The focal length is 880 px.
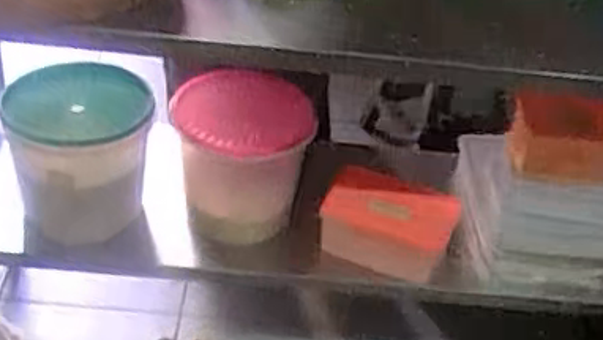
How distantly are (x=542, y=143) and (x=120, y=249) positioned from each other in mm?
811

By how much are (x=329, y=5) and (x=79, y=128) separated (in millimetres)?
542

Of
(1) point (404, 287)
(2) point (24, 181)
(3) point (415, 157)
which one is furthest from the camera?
(3) point (415, 157)

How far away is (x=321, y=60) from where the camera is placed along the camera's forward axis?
1.27m

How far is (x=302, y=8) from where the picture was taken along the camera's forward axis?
1254mm

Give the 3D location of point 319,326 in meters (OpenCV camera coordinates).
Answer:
(0.038, 0.330, 1.858)

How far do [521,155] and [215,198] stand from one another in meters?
0.60

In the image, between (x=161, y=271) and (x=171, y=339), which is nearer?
(x=161, y=271)

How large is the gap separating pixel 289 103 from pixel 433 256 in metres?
0.41

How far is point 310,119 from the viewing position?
1.46 metres

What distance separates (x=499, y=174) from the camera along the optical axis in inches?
65.83

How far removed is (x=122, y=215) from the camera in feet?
5.17

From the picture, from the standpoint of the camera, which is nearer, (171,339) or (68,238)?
(68,238)

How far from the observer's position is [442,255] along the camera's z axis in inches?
63.72

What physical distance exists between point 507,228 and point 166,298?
0.73 m

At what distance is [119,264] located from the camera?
1599mm

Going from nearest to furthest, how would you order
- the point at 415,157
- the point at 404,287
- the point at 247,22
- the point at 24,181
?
the point at 247,22, the point at 24,181, the point at 404,287, the point at 415,157

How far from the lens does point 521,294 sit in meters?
1.66

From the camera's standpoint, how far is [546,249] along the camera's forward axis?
162.1 centimetres

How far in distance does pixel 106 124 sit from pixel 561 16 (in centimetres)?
78.2

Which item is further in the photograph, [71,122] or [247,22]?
[71,122]

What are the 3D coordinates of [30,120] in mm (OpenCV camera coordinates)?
(-461, -84, 1522)

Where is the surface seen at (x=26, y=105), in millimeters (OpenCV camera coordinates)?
(-472, -111, 1532)
